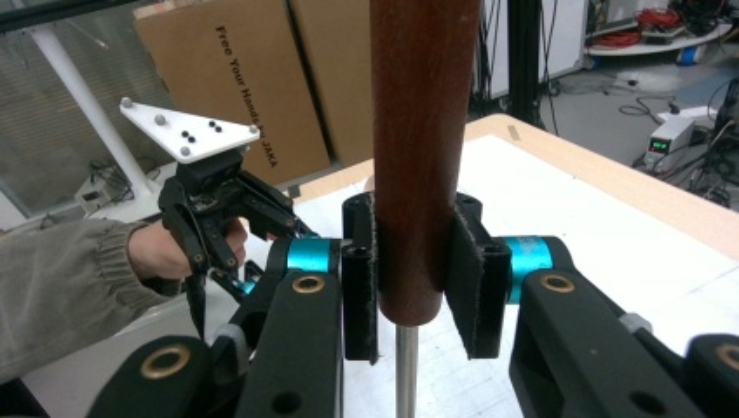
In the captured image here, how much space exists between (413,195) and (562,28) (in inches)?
107.03

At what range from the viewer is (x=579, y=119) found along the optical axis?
2046 millimetres

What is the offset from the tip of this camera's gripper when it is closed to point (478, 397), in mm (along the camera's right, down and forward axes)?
(77, 141, 185)

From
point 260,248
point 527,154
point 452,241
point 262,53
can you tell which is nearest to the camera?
point 452,241

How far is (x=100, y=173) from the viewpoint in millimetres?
2218

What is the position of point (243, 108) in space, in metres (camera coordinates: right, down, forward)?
(-0.615, -0.489, 1.843)

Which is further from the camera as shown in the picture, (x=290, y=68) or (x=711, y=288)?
(x=290, y=68)

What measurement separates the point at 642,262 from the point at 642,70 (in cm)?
267.1

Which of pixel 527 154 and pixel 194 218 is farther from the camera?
pixel 527 154

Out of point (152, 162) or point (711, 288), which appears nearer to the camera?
point (711, 288)

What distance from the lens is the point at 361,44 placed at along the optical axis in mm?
1805

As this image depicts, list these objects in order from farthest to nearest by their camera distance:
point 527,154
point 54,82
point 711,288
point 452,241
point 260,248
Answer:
point 54,82 → point 527,154 → point 260,248 → point 711,288 → point 452,241

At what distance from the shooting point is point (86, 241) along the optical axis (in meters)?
0.35

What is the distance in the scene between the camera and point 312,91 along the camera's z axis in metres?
2.04

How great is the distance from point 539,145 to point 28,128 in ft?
8.30

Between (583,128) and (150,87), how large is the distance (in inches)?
95.90

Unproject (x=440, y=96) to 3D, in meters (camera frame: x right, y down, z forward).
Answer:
(0.014, -0.022, 0.073)

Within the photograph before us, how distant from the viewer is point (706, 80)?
2075mm

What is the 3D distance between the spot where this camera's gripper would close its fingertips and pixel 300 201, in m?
0.55

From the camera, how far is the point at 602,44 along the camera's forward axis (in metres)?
2.51

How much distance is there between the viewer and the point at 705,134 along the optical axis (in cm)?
154.2

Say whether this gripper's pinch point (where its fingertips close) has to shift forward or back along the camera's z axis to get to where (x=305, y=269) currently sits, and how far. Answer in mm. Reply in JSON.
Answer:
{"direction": "back", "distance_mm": 29}

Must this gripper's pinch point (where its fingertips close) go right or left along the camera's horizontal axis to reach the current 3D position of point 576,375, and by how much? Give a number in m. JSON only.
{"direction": "right", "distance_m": 0.020}

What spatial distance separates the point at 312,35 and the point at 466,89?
182.8 cm

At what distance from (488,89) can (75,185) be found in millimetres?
2353

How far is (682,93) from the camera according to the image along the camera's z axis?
6.642 feet

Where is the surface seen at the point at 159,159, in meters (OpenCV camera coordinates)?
(-1.375, -0.326, 2.469)
